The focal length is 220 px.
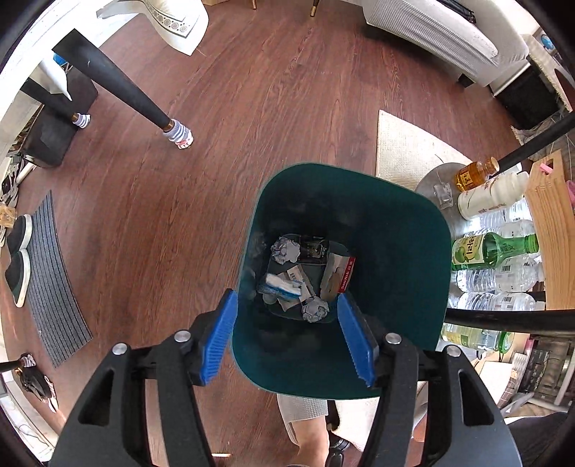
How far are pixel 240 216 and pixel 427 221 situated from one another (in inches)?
14.55

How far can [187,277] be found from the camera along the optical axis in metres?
0.45

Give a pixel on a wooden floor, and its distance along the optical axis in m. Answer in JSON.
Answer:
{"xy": [288, 90], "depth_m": 0.539}

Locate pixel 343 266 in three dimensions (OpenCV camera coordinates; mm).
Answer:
(123, 59, 453)

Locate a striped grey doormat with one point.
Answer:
[54,280]

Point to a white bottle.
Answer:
[492,196]

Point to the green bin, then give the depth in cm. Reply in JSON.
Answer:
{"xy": [377, 234], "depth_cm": 34.3}

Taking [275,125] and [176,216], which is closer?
[176,216]

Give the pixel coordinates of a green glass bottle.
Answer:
[492, 250]

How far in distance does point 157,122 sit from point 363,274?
53.5cm

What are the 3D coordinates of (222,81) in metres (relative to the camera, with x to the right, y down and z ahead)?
(-0.193, -0.479, 0.533)

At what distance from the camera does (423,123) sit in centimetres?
56.3

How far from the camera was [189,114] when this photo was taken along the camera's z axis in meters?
0.51

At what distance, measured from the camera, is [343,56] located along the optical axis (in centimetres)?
58.7

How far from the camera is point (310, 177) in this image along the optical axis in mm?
221

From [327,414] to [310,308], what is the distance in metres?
0.24

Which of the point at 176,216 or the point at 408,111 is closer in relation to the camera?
the point at 176,216

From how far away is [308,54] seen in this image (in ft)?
1.89

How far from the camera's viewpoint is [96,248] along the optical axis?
1.430 ft

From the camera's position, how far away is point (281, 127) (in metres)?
0.52

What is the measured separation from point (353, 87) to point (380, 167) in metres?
0.30

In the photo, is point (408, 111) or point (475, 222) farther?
point (408, 111)

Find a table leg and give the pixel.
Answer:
(503,320)
